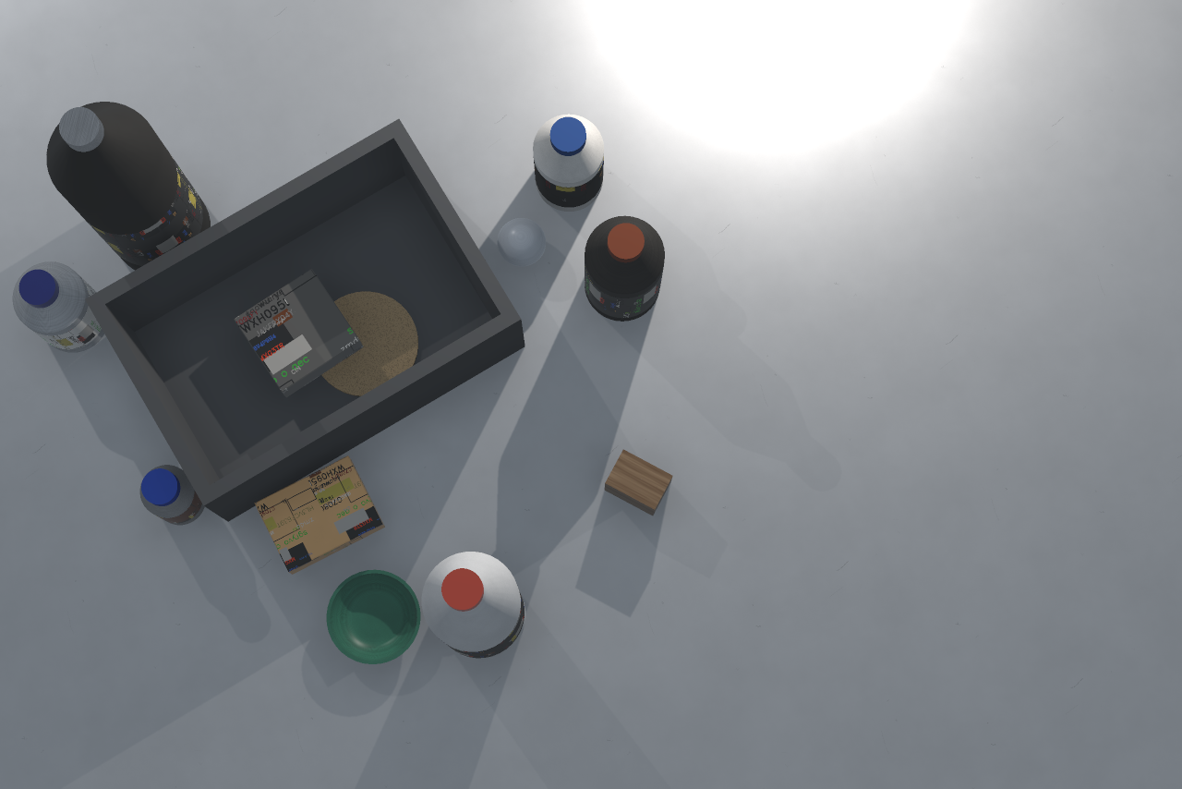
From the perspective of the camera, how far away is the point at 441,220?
1782mm

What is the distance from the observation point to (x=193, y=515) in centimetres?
182.0

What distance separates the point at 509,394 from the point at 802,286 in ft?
0.907

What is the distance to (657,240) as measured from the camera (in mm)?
1760

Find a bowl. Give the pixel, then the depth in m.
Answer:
[373, 616], 1.821 m

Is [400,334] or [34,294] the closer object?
[34,294]

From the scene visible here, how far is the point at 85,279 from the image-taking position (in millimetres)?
1874

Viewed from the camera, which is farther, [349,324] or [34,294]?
[349,324]

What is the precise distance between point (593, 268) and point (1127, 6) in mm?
567

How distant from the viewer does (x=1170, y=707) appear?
181.5 centimetres

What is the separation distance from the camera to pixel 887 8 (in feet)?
6.294

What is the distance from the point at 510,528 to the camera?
1838 millimetres

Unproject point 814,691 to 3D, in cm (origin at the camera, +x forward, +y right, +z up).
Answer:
(181.6, 19.2, -25.4)

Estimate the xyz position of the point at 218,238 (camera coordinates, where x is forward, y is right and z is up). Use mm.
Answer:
(1757, -309, 129)

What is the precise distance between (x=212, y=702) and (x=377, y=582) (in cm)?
17.3

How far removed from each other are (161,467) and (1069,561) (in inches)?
30.77

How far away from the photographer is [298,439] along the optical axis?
68.09 inches
